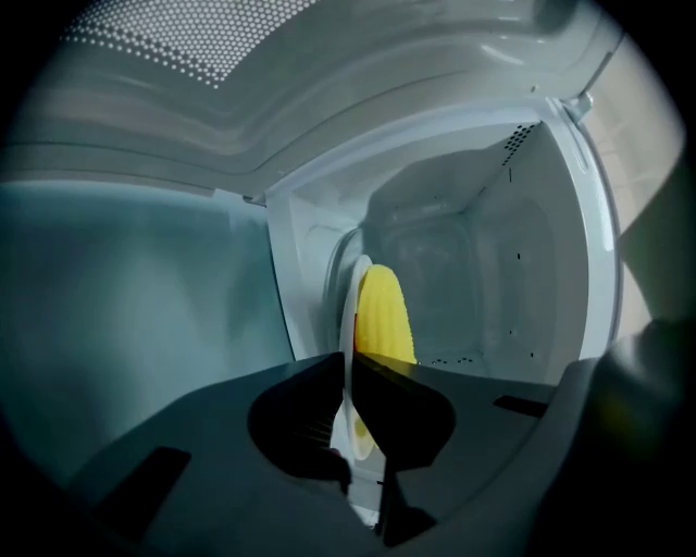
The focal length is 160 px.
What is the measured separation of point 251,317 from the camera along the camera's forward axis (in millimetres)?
115

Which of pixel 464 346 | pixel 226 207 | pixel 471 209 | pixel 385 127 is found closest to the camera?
pixel 385 127

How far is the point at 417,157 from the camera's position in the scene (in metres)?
0.099

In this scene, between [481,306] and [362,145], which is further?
[481,306]

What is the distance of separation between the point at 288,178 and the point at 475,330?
0.362m

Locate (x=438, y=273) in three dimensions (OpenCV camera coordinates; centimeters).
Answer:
(16.2, -0.8, 27.2)

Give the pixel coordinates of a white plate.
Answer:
(351, 325)

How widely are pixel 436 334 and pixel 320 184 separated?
31.6 cm

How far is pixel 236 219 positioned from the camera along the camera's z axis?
11.2 centimetres

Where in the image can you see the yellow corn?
(382, 317)

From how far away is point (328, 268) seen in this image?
14.2cm

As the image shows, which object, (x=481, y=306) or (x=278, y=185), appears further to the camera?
(x=481, y=306)

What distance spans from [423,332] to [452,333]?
0.057 m

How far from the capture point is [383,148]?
0.088m

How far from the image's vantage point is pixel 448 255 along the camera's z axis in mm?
261

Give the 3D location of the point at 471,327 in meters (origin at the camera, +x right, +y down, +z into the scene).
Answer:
(0.230, 0.094, 0.259)

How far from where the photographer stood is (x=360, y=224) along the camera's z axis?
214 millimetres

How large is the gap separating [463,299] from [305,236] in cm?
28.7

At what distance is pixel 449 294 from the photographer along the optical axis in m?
0.270
